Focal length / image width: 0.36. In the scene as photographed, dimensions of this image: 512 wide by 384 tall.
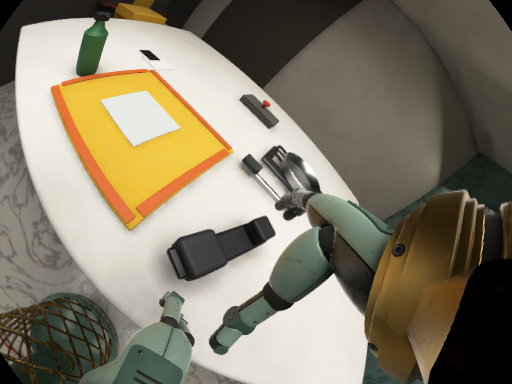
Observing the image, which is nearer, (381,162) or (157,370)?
(157,370)

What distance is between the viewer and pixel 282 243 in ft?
1.316

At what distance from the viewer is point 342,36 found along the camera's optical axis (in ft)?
4.060

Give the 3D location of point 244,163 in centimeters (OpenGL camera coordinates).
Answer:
(-2.8, 6.9, -43.4)

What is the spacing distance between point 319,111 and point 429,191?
180.0 centimetres

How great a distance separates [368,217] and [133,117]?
1.293ft

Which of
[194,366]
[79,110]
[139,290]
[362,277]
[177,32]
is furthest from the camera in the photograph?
[177,32]

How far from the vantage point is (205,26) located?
1596 millimetres

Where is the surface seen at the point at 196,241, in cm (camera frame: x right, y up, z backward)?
(-6.8, -5.6, -19.5)

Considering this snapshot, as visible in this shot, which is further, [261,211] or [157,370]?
[261,211]

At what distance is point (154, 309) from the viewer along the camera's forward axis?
0.171 metres

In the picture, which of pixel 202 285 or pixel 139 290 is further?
pixel 202 285

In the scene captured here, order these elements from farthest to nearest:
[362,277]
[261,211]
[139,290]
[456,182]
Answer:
[456,182] > [261,211] > [139,290] > [362,277]

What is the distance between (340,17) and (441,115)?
154.9 cm

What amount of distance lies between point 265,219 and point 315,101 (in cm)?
185.8

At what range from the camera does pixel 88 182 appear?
185 millimetres

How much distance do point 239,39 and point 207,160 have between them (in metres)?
2.046

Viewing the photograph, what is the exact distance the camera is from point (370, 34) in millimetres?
1099

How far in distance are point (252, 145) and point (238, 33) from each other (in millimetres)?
1929

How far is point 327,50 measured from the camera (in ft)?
4.547

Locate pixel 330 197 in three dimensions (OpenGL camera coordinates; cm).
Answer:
(4.2, -0.3, -9.7)

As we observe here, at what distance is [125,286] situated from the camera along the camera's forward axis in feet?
0.533

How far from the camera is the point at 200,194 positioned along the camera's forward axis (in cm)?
32.3
